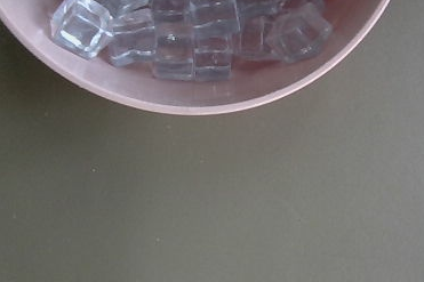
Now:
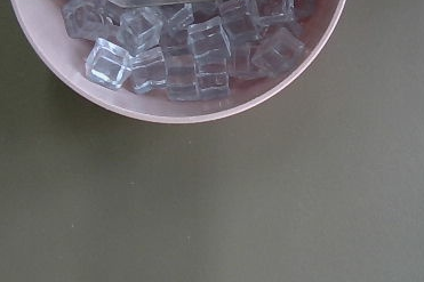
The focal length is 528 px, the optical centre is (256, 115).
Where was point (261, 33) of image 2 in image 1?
[277, 6]
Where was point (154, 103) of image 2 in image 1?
[135, 80]
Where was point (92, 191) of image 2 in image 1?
[42, 175]
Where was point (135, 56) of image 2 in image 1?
[117, 17]
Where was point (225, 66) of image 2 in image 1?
[229, 42]
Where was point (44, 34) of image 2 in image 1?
out of view
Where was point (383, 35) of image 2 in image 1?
[407, 23]
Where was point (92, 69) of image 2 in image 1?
[60, 29]
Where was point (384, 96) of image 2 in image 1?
[400, 94]
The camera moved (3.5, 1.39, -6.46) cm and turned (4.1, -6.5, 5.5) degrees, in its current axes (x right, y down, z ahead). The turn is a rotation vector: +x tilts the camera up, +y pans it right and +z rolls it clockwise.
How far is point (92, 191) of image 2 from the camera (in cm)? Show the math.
Same point in image 1: (42, 175)
Lens distortion: small
With the camera's turn undone = (42, 175) rotated by (-4.1, 6.5, -5.5) degrees = (115, 228)
Parallax in y = 228 − 191 = 37 px
Pixels from centre = 228 − 115 = 113 px
Depth = (focal length × move down − pixels from centre × move ahead) ÷ parallax = (528 × 1.39 − 113 × (-6.46)) ÷ 37 = (733.92 − (-729.98)) ÷ 37 = 1463.9 ÷ 37 = 39.6 cm
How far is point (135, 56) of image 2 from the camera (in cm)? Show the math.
Same point in image 1: (117, 17)
Lens distortion: small
With the camera's turn undone = (117, 17) rotated by (-4.1, 6.5, -5.5) degrees = (174, 68)
Parallax in x = 174 − 135 = 39 px
Pixels from centre = 174 − 256 = -82 px
Depth = (focal length × move right − pixels from centre × move ahead) ÷ parallax = (528 × 3.5 − (-82) × (-6.46)) ÷ 39 = (1848 − 529.72) ÷ 39 = 1318.28 ÷ 39 = 33.8 cm
